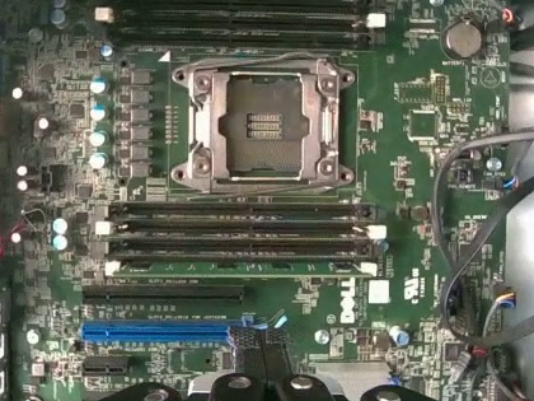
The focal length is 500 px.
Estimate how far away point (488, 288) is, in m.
0.291
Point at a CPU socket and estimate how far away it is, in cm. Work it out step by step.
Pixel: (263, 115)
Endpoints: (190, 123), (338, 123)
Size in pixels = 338 - 190 = 148 px
Actual size ≈ 8.4 cm
Depth = focal length × actual size / size in pixels = 500 × 8.4 / 148 = 28.4 cm
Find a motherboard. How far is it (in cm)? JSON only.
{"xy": [229, 133], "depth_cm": 28.2}
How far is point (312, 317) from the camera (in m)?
0.289
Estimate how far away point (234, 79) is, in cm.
28.2
